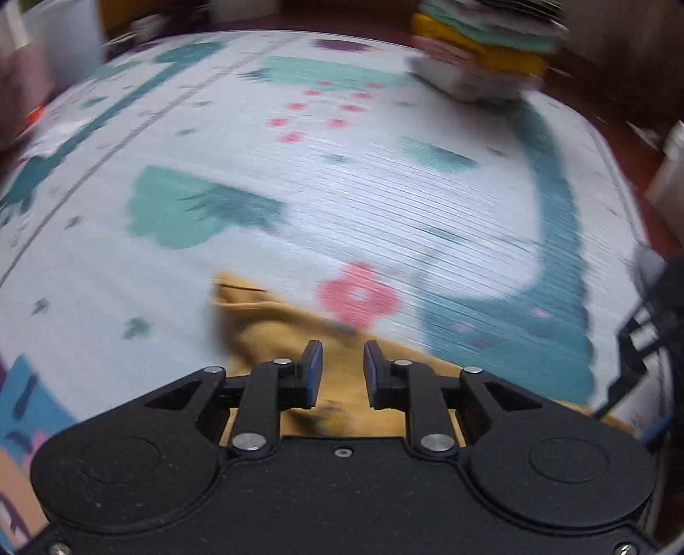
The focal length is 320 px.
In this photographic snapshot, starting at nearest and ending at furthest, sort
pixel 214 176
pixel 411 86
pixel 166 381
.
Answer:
pixel 166 381
pixel 214 176
pixel 411 86

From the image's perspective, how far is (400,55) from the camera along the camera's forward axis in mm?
587

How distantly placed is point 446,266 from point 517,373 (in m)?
0.11

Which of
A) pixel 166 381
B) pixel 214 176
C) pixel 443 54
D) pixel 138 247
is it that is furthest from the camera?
pixel 443 54

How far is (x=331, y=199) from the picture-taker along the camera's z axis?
30.4cm

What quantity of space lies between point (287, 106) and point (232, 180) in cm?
17.7

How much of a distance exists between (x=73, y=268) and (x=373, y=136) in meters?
0.39

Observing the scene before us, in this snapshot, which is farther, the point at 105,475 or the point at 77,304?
the point at 77,304

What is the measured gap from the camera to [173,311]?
22.9cm

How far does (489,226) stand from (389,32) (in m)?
0.80

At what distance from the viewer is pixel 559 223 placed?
0.31 metres

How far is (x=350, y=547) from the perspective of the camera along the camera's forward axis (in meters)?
0.03

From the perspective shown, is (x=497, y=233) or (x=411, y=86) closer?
(x=497, y=233)

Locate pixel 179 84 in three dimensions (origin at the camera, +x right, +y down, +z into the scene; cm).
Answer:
(-32.6, -38.2, 48.5)

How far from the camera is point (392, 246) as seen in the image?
0.906 ft

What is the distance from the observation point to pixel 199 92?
0.45 m

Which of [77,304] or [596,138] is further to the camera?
[596,138]

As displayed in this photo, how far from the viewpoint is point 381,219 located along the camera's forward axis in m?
0.29

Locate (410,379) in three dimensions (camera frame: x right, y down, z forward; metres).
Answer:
(0.021, 0.033, 0.097)

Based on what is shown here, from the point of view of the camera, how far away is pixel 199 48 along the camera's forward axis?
0.64 metres

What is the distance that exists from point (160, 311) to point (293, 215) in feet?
0.48

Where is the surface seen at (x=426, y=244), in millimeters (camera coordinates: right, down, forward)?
(75, -29, 280)

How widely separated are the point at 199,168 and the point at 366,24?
0.85 metres
